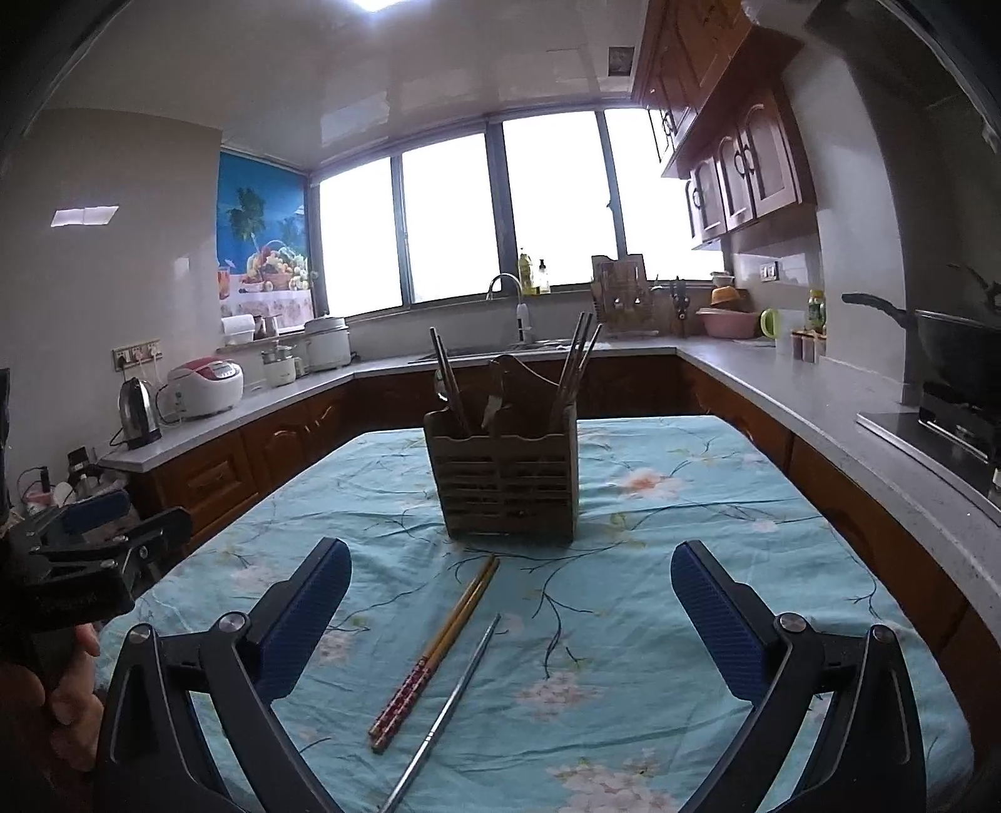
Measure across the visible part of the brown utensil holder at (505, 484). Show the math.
Physical size ~ 14.9 cm
Edge pixels: (435, 478), (577, 472)
Size in pixels = sqrt((577 - 435)**2 + (478 - 472)**2) = 142 px
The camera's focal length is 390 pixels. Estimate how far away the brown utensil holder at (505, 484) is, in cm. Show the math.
Distance from the camera = focal length * physical size / size in pixels = 390 * 14.9 / 142 = 40.9 cm
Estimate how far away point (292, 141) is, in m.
1.603
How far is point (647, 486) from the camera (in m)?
0.471
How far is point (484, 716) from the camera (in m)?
0.195
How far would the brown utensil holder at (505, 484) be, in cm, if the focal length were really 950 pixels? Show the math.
Distance from the camera = focal length * physical size / size in pixels = 950 * 14.9 / 142 = 99.7 cm
